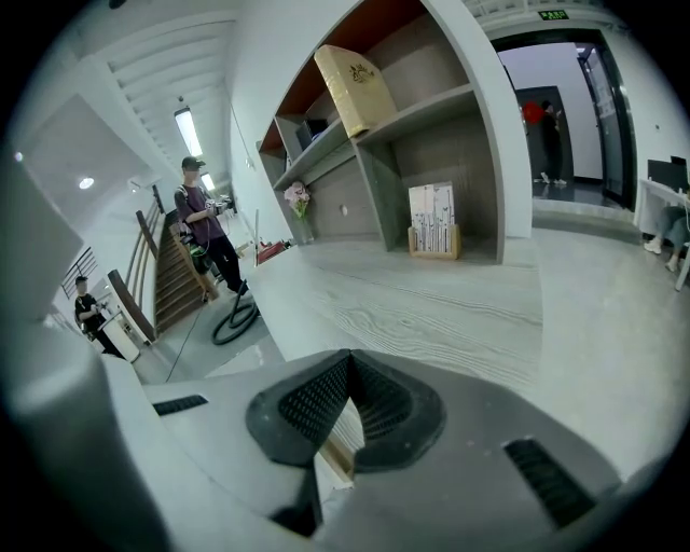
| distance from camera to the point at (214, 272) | 3032 mm |
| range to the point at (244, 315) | 1314 mm |
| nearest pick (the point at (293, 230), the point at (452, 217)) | the point at (452, 217) |
